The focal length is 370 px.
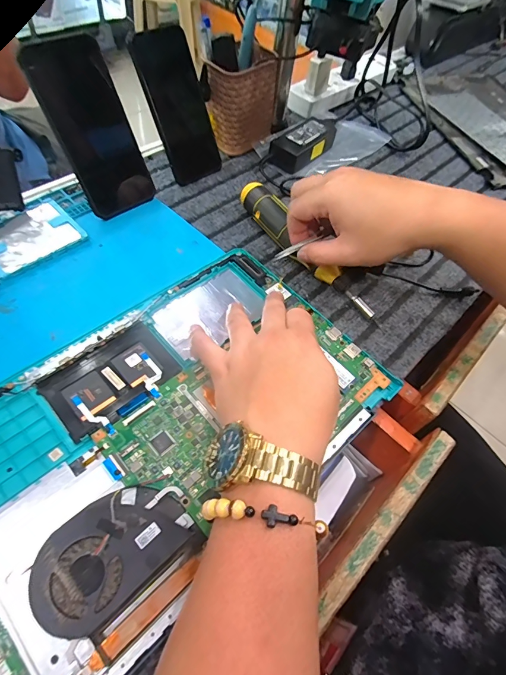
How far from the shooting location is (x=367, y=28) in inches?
18.58

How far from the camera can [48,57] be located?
0.36m

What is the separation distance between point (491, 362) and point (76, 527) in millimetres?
1322

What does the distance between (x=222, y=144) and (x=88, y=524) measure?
495 millimetres

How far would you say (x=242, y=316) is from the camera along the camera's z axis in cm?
32.8

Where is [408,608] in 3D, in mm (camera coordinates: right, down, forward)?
(131, 227, 311)

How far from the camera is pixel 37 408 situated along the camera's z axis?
12.02 inches

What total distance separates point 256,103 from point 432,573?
57.4 cm

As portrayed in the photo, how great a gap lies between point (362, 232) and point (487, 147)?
18.57 inches

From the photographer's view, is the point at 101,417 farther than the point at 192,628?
Yes

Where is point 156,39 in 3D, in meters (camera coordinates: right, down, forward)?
(-0.111, -0.343, 0.426)

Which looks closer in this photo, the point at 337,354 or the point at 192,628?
the point at 192,628

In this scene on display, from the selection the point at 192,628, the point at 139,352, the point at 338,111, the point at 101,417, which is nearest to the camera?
the point at 192,628

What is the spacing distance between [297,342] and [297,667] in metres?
0.19

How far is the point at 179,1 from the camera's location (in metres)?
2.15

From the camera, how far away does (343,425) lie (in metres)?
0.33

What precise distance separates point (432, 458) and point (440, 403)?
5.7cm

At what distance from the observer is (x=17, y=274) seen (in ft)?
1.23

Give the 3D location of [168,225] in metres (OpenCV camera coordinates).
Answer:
(-0.100, -0.134, 0.442)

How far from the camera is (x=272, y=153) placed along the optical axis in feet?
1.73

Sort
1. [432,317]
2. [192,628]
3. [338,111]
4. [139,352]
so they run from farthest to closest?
[338,111], [432,317], [139,352], [192,628]

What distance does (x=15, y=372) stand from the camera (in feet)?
1.04

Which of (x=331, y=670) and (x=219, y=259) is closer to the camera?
(x=331, y=670)
